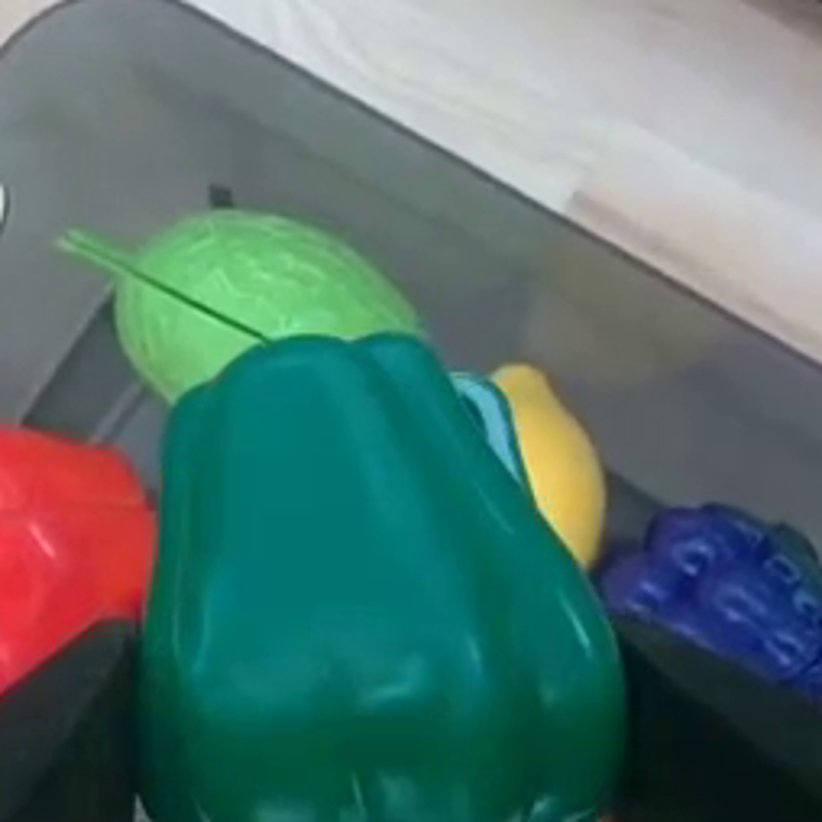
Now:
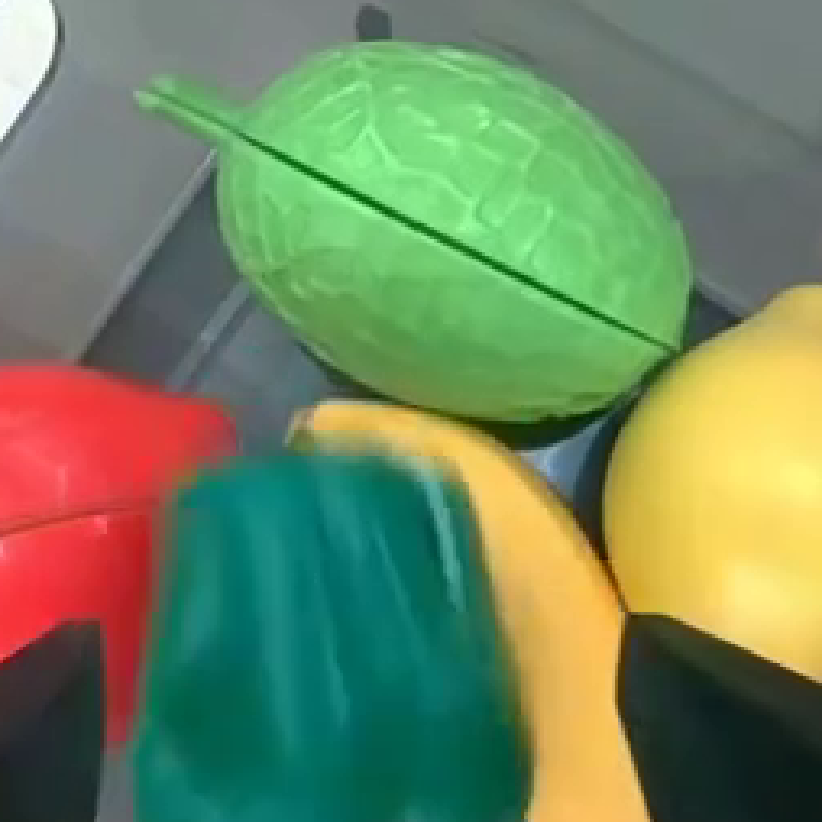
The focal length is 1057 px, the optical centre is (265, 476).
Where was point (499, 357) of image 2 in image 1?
hidden
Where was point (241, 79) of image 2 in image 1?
[130, 233]
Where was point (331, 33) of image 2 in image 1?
[192, 204]
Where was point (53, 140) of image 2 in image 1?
out of view
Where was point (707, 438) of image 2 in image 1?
hidden
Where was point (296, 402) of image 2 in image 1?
hidden
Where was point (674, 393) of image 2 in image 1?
hidden
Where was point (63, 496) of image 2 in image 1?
[13, 513]
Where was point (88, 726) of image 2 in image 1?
on the gripper
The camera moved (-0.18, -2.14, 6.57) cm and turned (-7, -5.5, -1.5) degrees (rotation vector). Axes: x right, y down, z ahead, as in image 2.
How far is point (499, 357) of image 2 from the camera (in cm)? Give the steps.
Match in image 1: hidden, so can't triangulate
Depth by eye: about 14.1 cm
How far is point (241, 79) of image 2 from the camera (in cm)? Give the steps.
Match in image 1: (130, 233)
Lens distortion: small
Without the rotation = (130, 233) rotated by (7, 5.5, 1.5) degrees = (238, 92)
Parallax in y = 92 - 79 = 13 px
Pixels from centre = 92 - 476 = -384 px
Depth = (focal length * move down - pixels from centre * move ahead) / parallax = (1057 * (-2.14) - (-384) * 6.57) / 13 = (-2261.98 - (-2522.88)) / 13 = 260.9 / 13 = 20.1 cm
